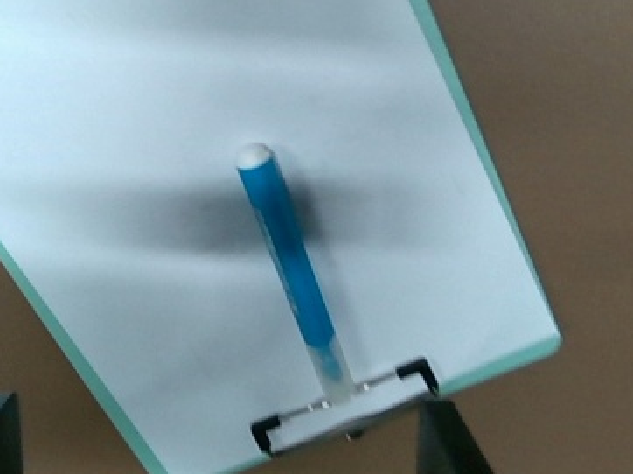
| distance camera to the metal clip at [345, 408] | 13.3 inches |
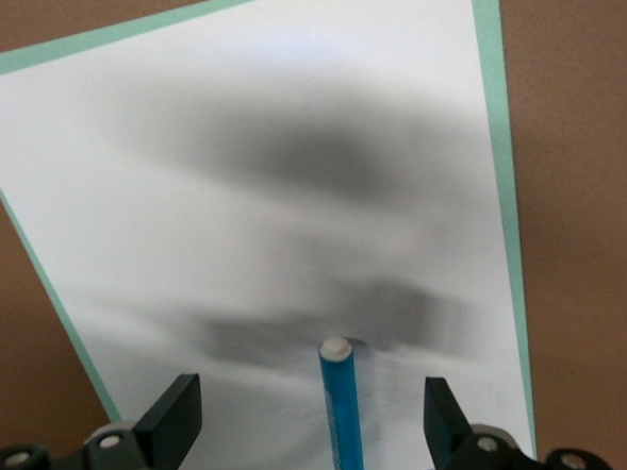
| distance camera to the sheet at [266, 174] | 7.0 inches |
